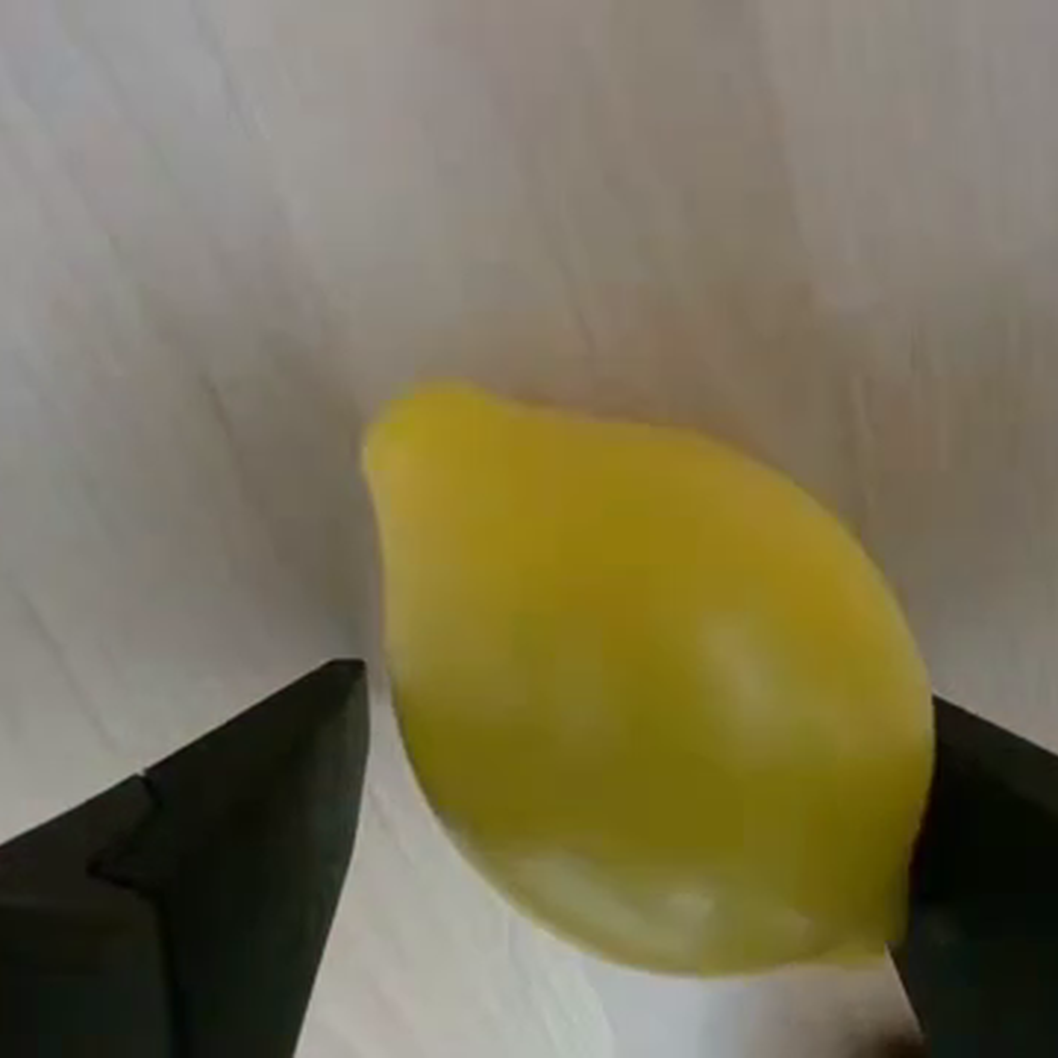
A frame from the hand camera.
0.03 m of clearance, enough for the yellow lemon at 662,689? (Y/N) N
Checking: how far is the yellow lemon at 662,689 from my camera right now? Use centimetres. 7.8 cm
